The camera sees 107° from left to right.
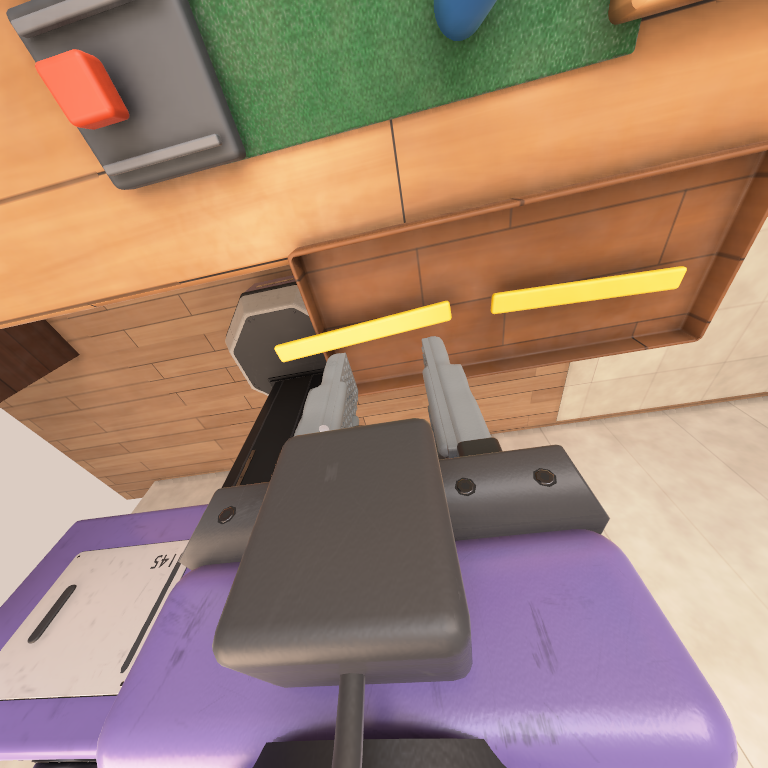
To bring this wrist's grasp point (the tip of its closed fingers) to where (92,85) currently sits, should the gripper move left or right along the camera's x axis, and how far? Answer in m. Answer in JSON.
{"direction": "left", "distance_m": 0.230}

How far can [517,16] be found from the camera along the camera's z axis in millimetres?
235

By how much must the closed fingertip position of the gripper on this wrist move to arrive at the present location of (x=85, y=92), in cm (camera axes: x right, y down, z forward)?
(-23.8, -22.0, 6.3)

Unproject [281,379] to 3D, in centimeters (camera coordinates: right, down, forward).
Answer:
(-39.0, -1.7, 106.3)

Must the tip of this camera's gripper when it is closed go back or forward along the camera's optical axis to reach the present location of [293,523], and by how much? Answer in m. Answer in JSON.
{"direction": "back", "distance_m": 0.115}

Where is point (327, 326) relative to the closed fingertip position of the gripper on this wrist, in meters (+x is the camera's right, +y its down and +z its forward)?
(-0.084, -0.073, 0.246)

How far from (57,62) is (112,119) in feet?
0.118

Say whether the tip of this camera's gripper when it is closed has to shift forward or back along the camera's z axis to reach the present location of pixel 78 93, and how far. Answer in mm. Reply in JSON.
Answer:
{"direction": "forward", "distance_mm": 63}

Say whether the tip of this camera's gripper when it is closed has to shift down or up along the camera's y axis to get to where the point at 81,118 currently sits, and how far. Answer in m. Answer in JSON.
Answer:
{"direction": "up", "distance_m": 0.208}

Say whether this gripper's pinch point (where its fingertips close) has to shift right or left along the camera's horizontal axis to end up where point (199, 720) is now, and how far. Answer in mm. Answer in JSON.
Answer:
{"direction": "left", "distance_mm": 31}

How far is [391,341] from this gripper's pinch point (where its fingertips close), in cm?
26.7

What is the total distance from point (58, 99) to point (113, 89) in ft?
0.132

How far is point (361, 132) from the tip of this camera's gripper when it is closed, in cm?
27.4

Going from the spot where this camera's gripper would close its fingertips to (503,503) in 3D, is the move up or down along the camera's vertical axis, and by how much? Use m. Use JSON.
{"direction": "down", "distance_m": 0.036}

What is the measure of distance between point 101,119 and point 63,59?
1.31 inches

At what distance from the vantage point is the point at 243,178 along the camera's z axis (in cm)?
30.3

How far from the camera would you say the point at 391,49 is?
9.66 inches

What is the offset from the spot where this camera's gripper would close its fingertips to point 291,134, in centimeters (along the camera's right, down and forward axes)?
(-9.4, -23.9, 12.0)

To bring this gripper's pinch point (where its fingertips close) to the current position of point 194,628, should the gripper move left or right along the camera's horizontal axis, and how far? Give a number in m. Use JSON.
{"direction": "left", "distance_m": 0.038}

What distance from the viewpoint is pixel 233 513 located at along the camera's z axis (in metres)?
0.072
